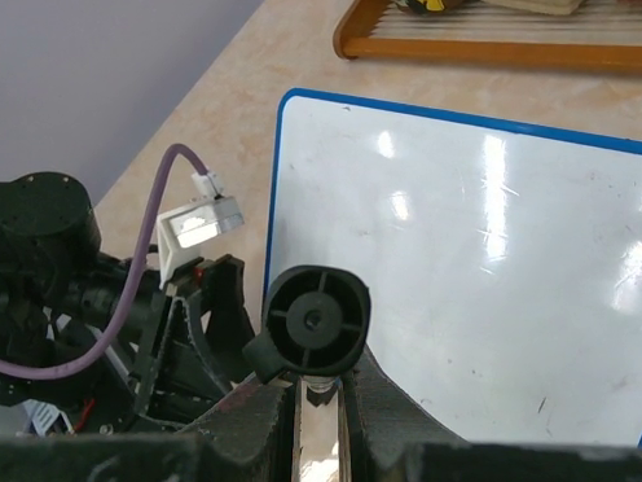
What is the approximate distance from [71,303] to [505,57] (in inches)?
16.49

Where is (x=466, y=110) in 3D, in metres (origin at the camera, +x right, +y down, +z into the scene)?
(0.139, -0.124, 0.485)

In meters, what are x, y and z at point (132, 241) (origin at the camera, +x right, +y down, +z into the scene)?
(-0.244, 0.001, 0.665)

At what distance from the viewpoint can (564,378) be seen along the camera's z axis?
261 millimetres

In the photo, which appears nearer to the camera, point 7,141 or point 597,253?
point 597,253

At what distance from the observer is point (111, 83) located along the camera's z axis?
29.86 inches

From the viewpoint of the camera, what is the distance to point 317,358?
0.286 ft

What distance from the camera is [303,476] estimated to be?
0.390 m

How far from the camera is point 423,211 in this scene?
0.312m

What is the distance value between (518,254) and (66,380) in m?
0.466

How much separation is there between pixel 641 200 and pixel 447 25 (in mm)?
386

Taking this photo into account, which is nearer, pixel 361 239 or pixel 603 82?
pixel 361 239

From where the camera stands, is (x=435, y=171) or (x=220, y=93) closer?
(x=435, y=171)

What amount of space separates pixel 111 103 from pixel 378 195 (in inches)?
22.88

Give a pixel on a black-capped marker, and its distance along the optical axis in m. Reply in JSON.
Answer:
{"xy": [316, 323], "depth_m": 0.087}

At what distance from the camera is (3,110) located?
689 millimetres

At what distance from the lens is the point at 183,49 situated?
2.632ft

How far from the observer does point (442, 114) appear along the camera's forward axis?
297 mm
